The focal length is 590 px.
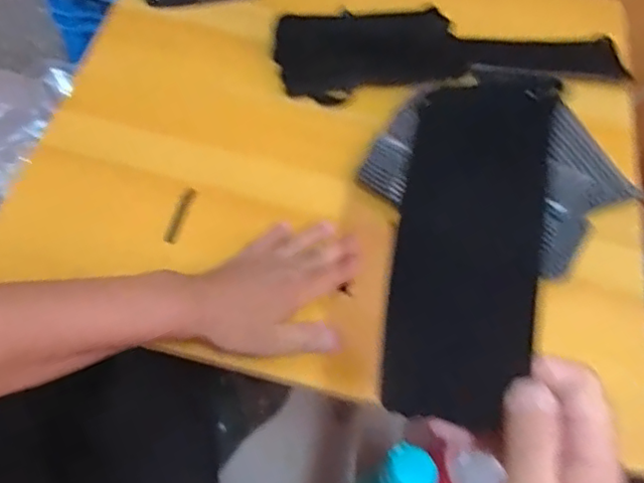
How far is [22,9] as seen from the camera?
133.3 cm

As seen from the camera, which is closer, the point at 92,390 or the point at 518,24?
the point at 92,390

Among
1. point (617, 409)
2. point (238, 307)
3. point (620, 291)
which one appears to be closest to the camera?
point (238, 307)

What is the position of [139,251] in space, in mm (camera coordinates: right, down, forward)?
(-170, 9, 530)

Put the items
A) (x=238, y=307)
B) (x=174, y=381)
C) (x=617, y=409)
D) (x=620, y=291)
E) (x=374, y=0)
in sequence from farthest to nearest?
(x=374, y=0), (x=174, y=381), (x=620, y=291), (x=617, y=409), (x=238, y=307)

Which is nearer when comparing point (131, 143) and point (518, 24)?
point (131, 143)

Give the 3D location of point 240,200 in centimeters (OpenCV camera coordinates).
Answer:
(-8.2, -4.0, 57.7)

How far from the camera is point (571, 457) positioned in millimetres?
291

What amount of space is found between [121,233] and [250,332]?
6.80 inches

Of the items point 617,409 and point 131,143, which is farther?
point 131,143

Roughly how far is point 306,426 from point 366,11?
0.605 meters

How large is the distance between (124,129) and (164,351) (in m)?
0.241

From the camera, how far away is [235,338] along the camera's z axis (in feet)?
1.469

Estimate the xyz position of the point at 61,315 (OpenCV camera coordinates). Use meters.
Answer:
(-0.177, 0.050, 0.383)

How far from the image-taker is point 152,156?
576mm

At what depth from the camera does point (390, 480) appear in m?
0.743

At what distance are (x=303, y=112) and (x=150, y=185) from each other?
0.185m

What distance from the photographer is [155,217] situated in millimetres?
543

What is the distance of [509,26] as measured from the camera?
0.717m

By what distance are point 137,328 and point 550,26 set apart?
604mm

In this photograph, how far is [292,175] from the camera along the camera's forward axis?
1.972 feet

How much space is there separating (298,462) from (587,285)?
0.533 meters

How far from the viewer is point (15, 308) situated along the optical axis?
364 mm
